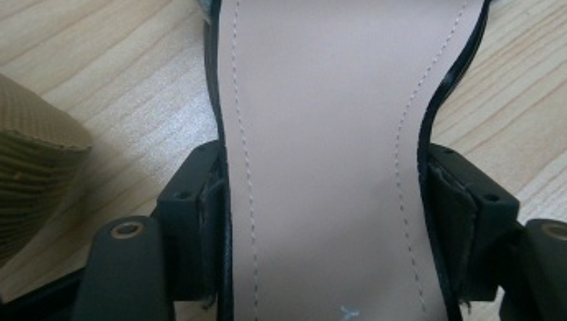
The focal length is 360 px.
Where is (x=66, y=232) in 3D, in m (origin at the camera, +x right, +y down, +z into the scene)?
(-0.064, 0.021, 0.107)

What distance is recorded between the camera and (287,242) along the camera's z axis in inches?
3.19

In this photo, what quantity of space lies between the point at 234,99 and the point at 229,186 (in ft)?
0.071

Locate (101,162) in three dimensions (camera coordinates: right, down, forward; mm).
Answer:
(-55, 1, 110)

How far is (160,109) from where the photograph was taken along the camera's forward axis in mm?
112

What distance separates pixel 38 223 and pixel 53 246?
0.035 metres

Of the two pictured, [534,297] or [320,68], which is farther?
[320,68]

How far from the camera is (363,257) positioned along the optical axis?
79 mm

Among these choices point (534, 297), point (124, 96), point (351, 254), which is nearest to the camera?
point (534, 297)

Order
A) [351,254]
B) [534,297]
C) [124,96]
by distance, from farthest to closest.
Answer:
[124,96] > [351,254] > [534,297]

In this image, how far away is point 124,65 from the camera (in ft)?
0.372

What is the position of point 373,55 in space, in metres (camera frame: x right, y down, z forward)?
(0.022, -0.026, 0.087)

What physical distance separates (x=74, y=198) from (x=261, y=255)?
64 mm

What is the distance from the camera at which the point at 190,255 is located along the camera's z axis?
0.253 feet

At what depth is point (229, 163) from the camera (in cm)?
8.7

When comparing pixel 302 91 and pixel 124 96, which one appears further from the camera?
pixel 124 96

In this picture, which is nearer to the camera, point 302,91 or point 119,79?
point 302,91

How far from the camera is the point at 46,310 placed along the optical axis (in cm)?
6.5

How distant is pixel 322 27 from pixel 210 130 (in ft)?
0.153

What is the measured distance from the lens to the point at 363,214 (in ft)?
0.268

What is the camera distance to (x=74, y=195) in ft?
0.354

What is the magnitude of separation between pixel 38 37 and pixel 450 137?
134 mm
